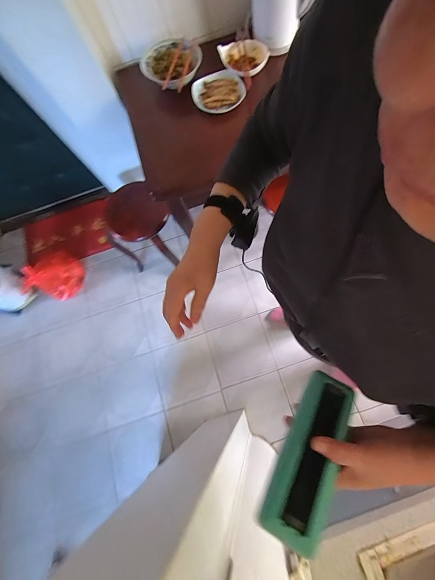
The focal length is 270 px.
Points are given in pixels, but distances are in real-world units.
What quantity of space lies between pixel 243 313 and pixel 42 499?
1.258m

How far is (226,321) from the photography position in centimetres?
143.7

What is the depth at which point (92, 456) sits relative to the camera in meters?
1.371

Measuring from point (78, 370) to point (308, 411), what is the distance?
1.445m

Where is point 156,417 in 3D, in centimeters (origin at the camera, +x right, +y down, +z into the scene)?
(-28.4, 62.3, 137.7)

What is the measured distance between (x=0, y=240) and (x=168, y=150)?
4.153 feet

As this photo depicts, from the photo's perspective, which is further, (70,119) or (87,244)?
(87,244)

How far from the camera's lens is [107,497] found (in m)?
1.272

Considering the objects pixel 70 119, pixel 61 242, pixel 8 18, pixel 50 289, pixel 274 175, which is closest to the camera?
pixel 274 175

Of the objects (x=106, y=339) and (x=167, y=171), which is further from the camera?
(x=106, y=339)

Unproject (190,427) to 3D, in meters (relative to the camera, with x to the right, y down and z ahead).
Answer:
(-0.113, 0.656, 1.325)

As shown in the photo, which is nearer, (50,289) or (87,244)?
(50,289)

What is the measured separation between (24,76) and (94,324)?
1.111m

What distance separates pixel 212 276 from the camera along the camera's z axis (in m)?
0.413

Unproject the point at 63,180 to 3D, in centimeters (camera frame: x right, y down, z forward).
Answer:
(-86.1, -62.8, 158.7)

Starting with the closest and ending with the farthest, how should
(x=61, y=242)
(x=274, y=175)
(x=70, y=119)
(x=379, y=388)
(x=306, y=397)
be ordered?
1. (x=379, y=388)
2. (x=306, y=397)
3. (x=274, y=175)
4. (x=70, y=119)
5. (x=61, y=242)

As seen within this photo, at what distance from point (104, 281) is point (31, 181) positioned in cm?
65.5

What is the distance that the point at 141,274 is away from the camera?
158.4 centimetres

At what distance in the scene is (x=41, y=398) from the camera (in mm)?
1508

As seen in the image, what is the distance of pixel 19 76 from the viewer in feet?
3.369

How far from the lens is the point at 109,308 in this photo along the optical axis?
158.1cm

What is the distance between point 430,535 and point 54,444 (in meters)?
1.548

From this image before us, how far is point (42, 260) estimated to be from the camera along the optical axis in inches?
58.14
